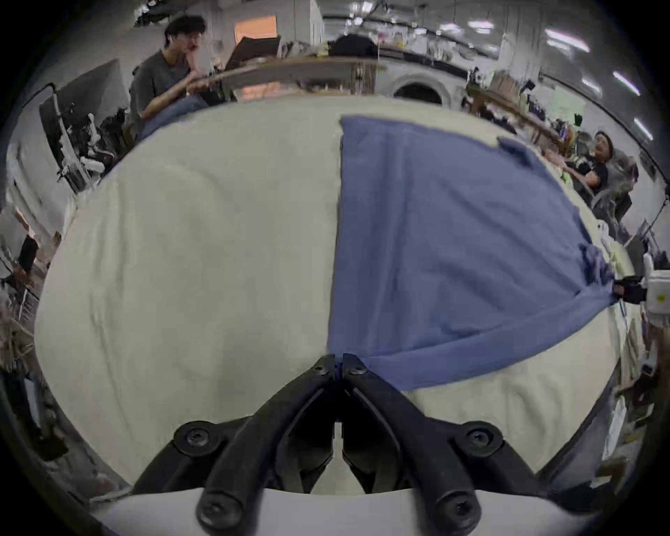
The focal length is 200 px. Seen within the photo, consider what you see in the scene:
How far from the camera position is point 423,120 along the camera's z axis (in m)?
0.293

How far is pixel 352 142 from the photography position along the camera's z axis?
0.240 metres

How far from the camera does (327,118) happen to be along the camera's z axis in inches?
10.98
